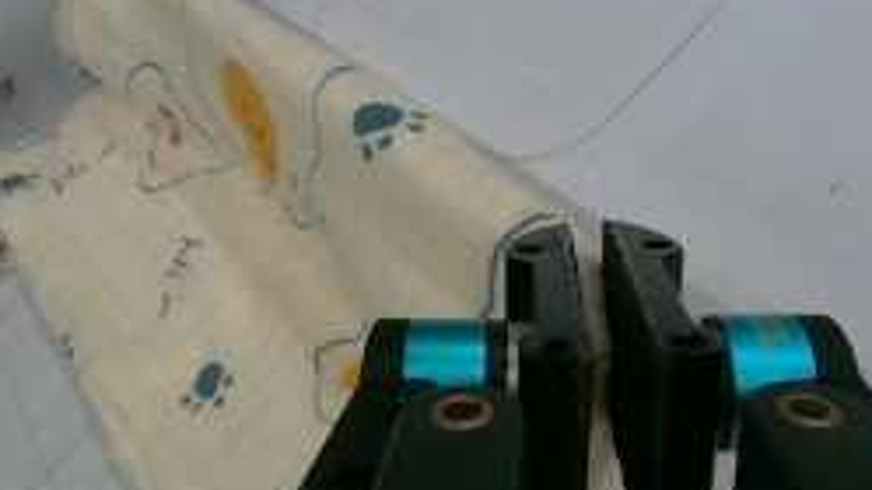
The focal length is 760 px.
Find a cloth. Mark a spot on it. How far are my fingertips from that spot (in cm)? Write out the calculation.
Where the fingertips would meet: pixel (567, 306), depth: about 11.2 cm
Cloth: pixel (246, 208), depth: about 23.9 cm
Ahead = object depth - fingertip depth = 23.9 - 11.2 = 12.7 cm
Right of the fingertips: about -9.0 cm
Down from the fingertips: about -2.3 cm
Total distance = sqrt(ahead^2 + right^2 + down^2) = sqrt(12.7^2 + (-9.0)^2 + (-2.3)^2) = 15.7 cm
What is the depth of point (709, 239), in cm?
17.2
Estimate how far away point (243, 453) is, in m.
0.190
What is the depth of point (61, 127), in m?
0.306
